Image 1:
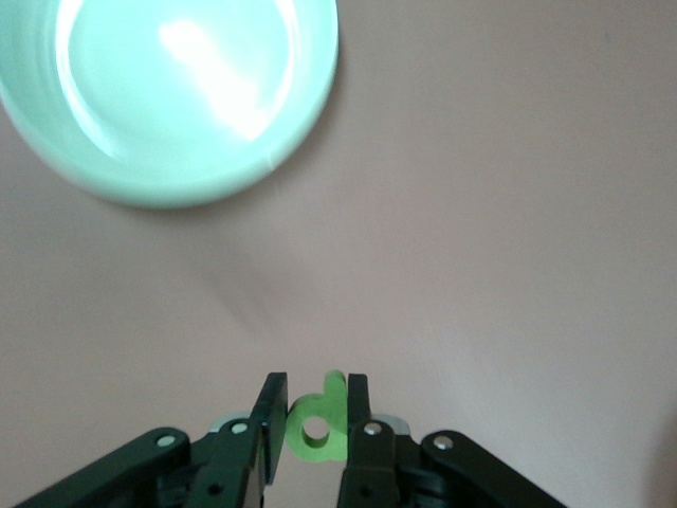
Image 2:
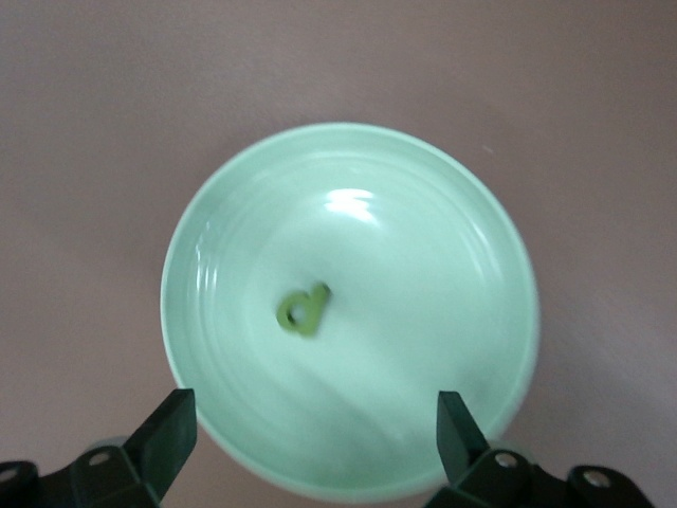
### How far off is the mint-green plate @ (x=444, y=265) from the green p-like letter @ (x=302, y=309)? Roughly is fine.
8 cm

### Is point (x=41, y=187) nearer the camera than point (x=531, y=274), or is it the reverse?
Point (x=531, y=274)

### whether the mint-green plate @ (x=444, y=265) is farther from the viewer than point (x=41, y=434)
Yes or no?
No

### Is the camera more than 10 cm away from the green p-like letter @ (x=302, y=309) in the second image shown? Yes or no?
Yes

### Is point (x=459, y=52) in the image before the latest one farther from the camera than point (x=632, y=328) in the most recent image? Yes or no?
Yes

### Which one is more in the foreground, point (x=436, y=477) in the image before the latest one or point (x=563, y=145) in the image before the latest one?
Point (x=436, y=477) in the image before the latest one

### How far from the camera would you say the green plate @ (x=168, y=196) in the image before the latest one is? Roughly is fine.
23 cm

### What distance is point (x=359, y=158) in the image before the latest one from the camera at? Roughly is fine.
26 cm

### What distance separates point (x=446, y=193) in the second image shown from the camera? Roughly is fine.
21 cm

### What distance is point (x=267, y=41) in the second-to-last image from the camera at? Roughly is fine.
25 cm

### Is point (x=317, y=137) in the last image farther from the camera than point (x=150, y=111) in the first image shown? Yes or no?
No

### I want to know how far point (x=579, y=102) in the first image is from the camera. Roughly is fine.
27 cm

